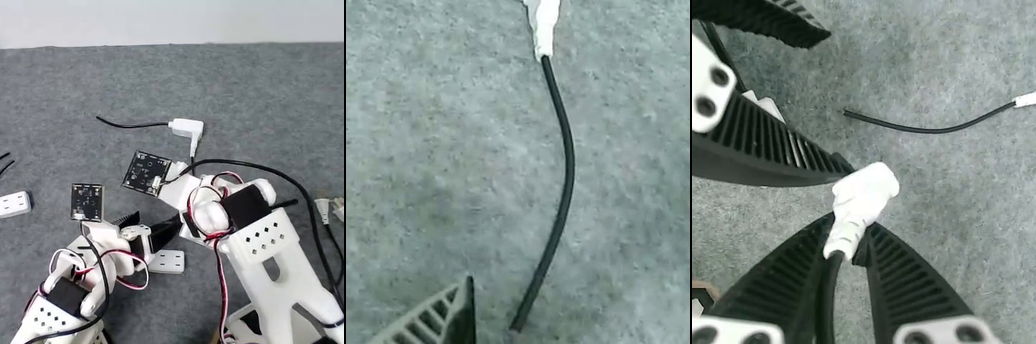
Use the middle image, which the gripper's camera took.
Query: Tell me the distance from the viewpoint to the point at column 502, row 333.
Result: 19.0 cm
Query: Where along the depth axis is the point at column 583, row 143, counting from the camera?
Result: 24.6 cm
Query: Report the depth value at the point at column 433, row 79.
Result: 23.3 cm
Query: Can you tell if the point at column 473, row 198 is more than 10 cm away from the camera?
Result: Yep
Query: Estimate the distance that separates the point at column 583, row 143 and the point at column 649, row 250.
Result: 5.5 cm
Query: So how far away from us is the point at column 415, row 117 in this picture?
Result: 22.0 cm
